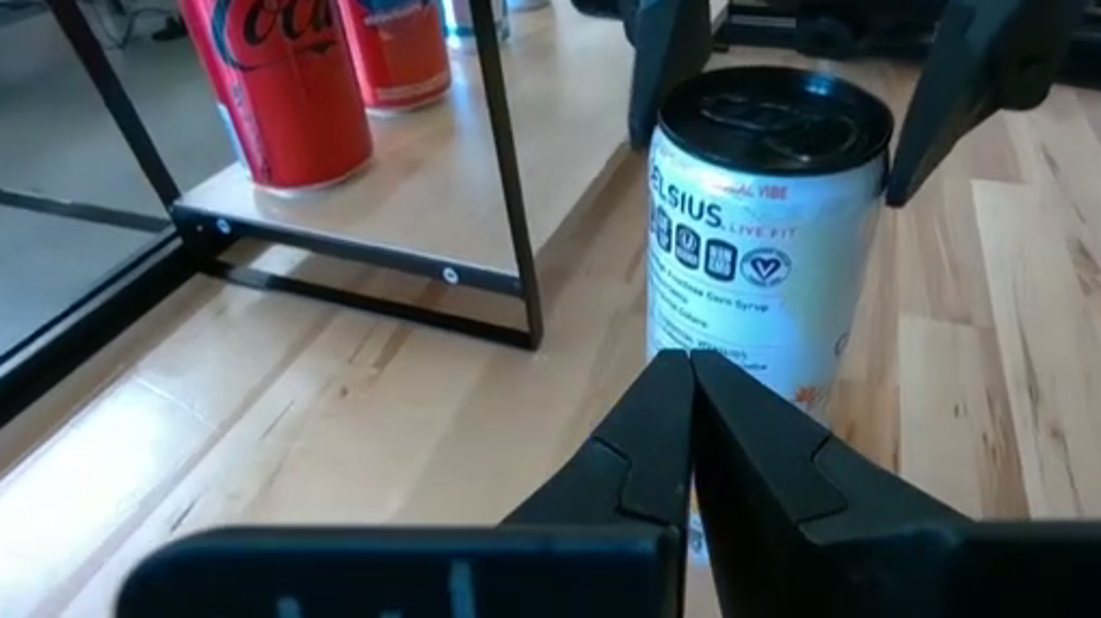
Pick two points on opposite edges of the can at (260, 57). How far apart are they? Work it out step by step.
True size ≈ 6.1 cm
Edge pixels: (208, 75), (340, 32)
Size in pixels = √((340 - 208)² + (75 - 32)²) = 139 px
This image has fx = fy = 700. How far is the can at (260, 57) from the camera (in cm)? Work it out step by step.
Distance from the camera = focal length × true size / size in pixels = 700 × 6.1 / 139 = 30.7 cm
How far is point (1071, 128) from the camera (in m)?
0.491
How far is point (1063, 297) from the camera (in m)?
0.346
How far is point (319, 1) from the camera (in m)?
0.315
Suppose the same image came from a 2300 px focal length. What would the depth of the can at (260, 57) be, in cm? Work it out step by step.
Distance from the camera = focal length × true size / size in pixels = 2300 × 6.1 / 139 = 100.9 cm
